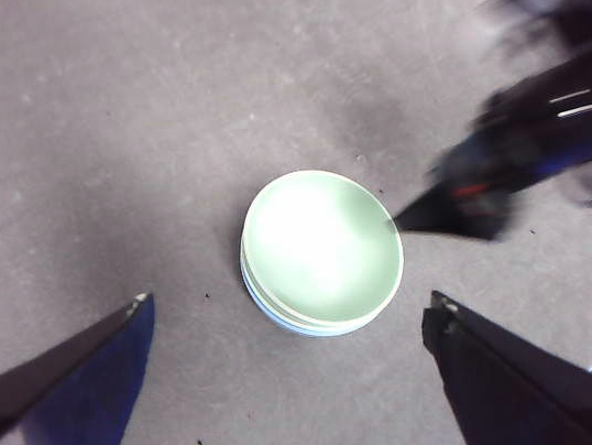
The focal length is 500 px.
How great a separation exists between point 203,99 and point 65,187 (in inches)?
7.20

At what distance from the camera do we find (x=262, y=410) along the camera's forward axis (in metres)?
0.424

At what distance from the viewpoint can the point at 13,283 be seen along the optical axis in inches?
17.68

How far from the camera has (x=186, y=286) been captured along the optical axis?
468mm

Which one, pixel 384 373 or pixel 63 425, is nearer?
pixel 63 425

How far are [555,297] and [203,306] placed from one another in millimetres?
349

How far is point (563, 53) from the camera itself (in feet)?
0.953

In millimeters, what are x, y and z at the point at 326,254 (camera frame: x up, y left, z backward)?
(-32, -30, -492)

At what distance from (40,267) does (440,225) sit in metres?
0.355

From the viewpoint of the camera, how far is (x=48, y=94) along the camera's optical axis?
0.559m

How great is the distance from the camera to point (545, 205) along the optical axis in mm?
566

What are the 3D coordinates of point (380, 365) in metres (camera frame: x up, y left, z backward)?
(-0.129, -0.076, -0.456)

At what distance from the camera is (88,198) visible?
0.500 meters

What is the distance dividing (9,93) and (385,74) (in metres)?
0.445

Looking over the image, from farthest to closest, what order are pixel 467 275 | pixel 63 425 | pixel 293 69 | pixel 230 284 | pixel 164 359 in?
pixel 293 69, pixel 467 275, pixel 230 284, pixel 164 359, pixel 63 425

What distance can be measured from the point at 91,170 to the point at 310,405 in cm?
32.0

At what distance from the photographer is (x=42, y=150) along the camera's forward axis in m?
0.521

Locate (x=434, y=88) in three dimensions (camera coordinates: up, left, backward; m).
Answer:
(0.171, -0.176, -0.636)

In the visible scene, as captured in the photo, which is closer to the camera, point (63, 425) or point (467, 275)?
point (63, 425)

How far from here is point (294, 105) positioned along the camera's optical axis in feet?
1.954

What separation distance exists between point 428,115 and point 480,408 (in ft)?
1.807

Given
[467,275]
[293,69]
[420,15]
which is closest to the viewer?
[467,275]

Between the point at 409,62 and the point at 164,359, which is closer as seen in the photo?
the point at 164,359
